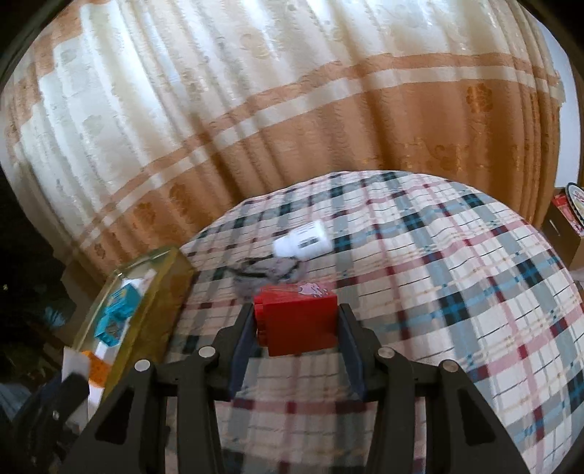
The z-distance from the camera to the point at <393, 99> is 300mm.
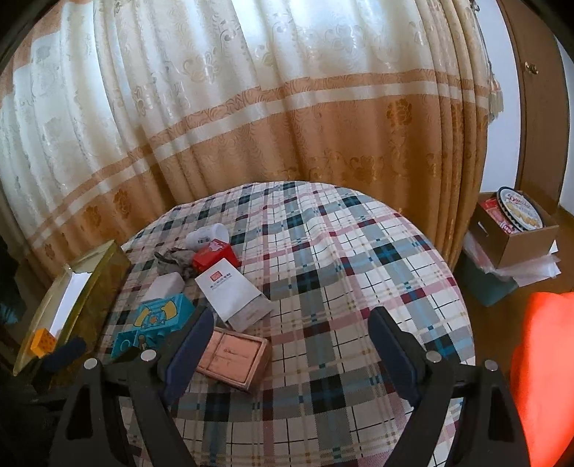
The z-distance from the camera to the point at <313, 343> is 153mm.
